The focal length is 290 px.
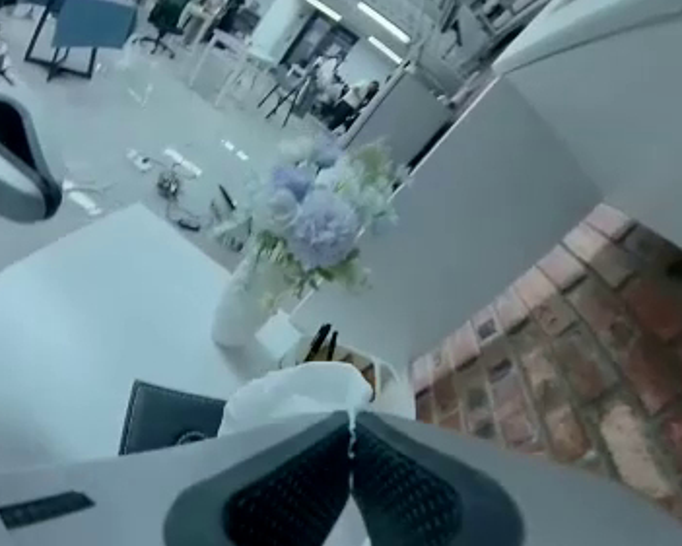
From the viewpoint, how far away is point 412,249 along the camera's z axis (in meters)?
0.421

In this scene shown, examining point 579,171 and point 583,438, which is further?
point 579,171

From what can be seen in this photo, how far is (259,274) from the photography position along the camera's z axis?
0.338 metres

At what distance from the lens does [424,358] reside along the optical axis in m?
0.614

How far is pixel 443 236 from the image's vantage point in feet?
1.317

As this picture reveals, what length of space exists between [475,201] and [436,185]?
0.191ft

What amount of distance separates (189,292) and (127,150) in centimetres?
201.2

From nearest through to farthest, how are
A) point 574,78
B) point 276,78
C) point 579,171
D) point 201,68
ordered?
1. point 574,78
2. point 579,171
3. point 201,68
4. point 276,78

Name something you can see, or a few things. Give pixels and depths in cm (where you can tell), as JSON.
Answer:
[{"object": "box", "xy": [170, 414], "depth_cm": 21.9}, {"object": "tissue", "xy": [294, 391]}]

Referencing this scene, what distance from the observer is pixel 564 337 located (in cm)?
34.5

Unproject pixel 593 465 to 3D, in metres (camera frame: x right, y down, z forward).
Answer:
(0.259, 0.201, 0.212)

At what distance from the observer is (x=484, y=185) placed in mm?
356

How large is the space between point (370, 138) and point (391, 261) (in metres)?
2.020

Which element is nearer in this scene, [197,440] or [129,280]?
[197,440]

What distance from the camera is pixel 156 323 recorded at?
1.182ft

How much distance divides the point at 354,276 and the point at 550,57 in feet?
0.860

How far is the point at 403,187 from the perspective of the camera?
38.0 cm

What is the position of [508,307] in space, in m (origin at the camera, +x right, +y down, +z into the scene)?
(0.302, 0.064, 0.485)
